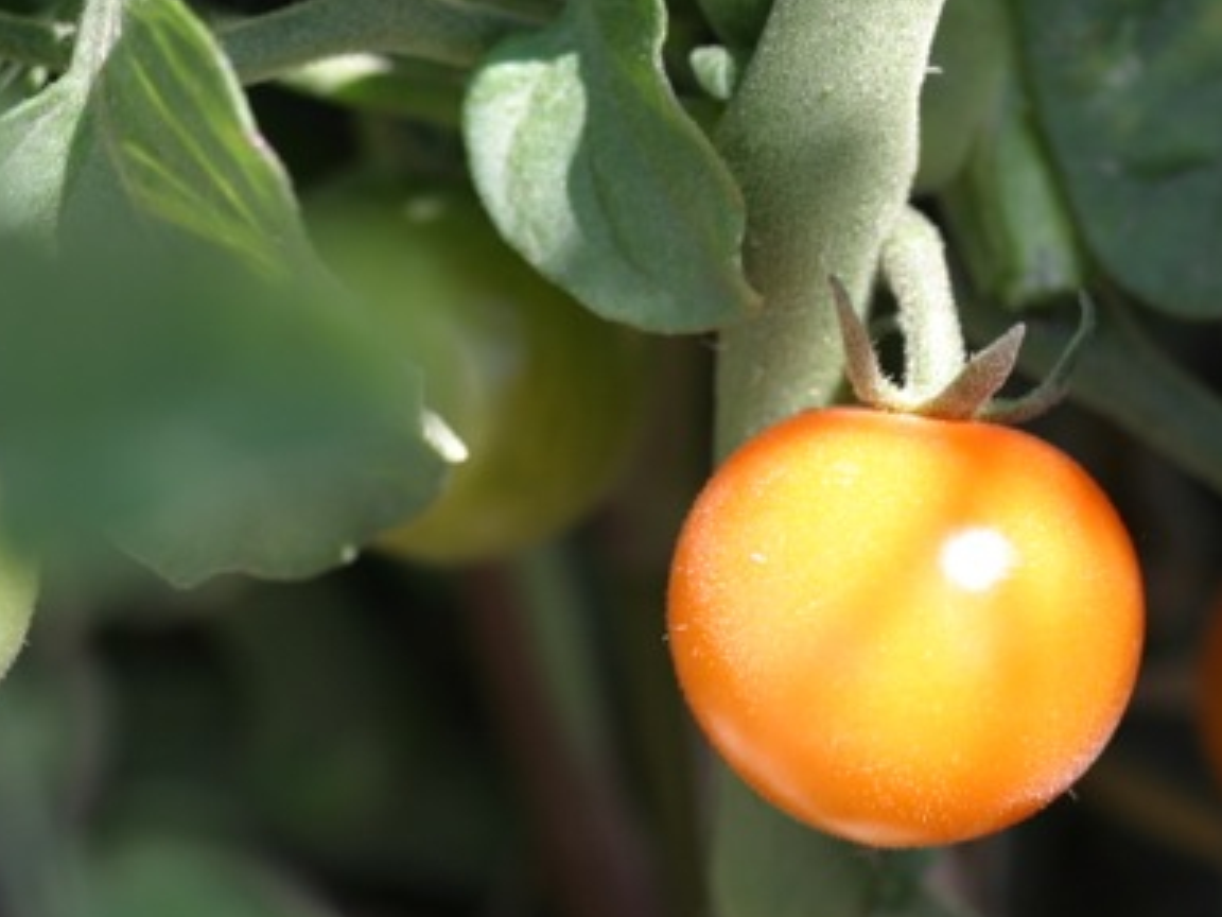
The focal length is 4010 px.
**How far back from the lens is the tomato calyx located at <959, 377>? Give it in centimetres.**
About 22.2 centimeters.

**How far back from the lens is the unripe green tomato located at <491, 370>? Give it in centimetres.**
About 28.2 centimeters.

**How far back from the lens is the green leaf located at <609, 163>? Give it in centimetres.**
About 22.3 centimeters.

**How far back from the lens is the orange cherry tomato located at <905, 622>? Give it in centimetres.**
About 21.8 centimeters.

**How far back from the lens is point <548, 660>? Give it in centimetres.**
About 34.3 centimeters.

